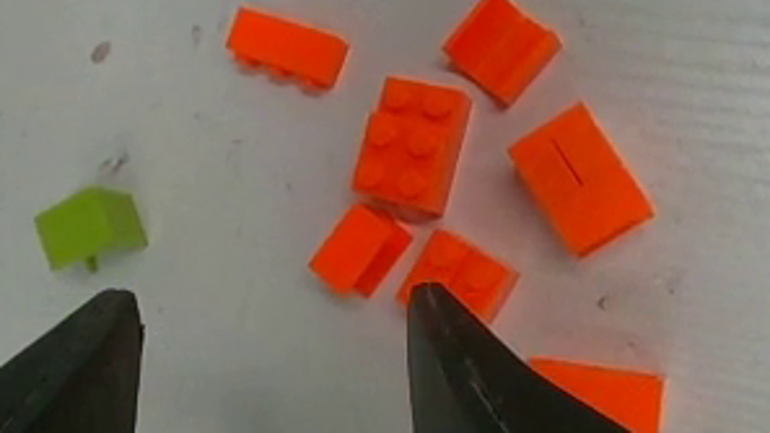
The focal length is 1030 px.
The lime green brick at 86,226 — how wide is it in reality in mm? Answer in JSON.
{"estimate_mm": 14}

Tell me how wide the small smooth orange brick at 369,239 is. Give it in mm. Answer in JSON.
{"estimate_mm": 14}

What length does the lime green brick at 86,226 have in mm? Answer in JSON.
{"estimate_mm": 21}

Width across the small orange lego at 501,50, please. Give it in mm. Answer in JSON.
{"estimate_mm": 17}

